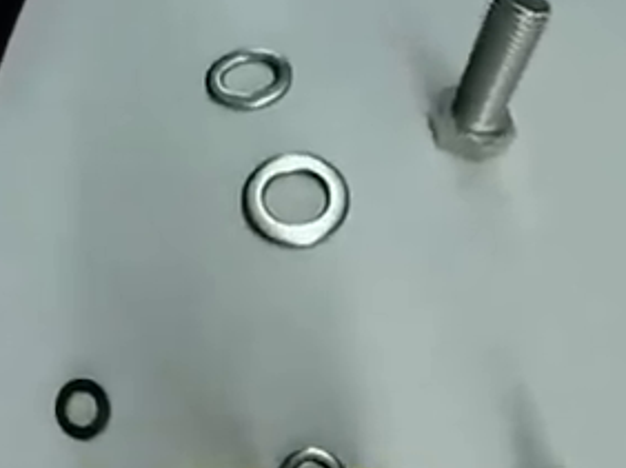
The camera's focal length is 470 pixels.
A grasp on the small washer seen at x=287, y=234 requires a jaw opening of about 4 cm.
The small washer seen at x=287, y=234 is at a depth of 16 cm.
